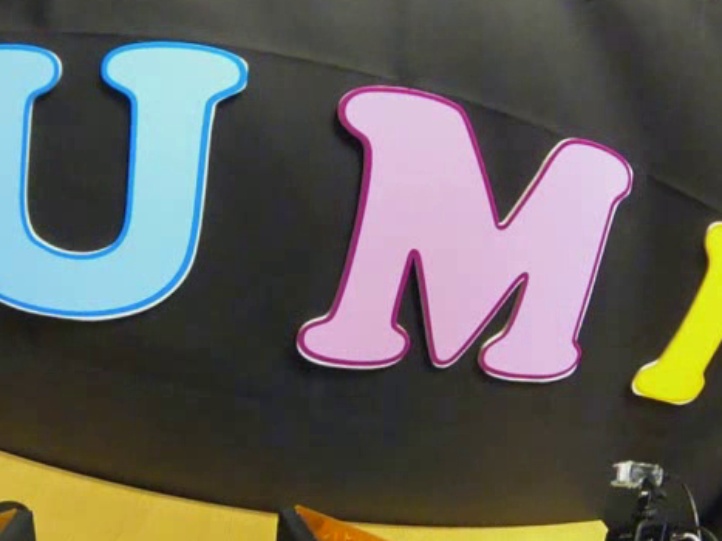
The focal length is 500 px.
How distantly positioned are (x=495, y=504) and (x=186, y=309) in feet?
1.824

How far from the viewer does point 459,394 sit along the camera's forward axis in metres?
0.543

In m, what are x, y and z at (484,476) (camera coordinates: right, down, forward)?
(0.192, 0.302, 0.617)

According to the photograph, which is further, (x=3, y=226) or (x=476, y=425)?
(x=476, y=425)

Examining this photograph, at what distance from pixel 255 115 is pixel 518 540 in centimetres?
77.7

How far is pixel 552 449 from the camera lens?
0.616 meters

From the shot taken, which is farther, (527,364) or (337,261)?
(527,364)

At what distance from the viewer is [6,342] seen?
0.446 m

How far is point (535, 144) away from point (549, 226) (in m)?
0.091

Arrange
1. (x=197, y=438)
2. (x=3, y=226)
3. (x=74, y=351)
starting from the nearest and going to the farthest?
(x=3, y=226) < (x=74, y=351) < (x=197, y=438)

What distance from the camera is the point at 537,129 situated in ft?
1.511

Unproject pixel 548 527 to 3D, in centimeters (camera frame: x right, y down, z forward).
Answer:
(37.9, 47.1, 71.7)

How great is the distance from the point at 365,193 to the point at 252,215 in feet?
0.341

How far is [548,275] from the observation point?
0.506 meters

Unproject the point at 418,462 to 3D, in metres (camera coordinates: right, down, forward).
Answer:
(0.088, 0.263, 0.585)

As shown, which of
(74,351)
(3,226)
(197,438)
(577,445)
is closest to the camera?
(3,226)

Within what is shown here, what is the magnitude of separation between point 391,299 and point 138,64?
0.334 meters

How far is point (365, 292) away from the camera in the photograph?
1.559 ft

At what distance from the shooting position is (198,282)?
447mm

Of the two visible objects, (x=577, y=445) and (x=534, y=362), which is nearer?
(x=534, y=362)

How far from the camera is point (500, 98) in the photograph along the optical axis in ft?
1.466

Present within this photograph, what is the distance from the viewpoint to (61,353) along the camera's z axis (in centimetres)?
46.1

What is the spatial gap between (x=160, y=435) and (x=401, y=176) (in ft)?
1.397
